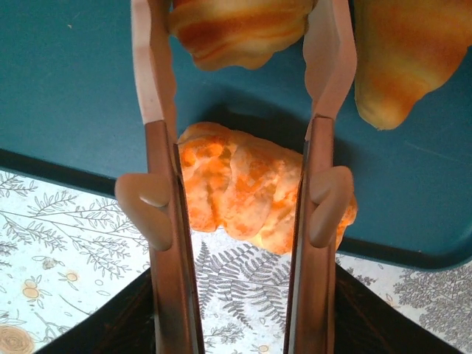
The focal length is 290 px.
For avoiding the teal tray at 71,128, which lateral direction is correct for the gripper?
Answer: right
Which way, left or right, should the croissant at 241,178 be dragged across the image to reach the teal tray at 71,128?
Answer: left
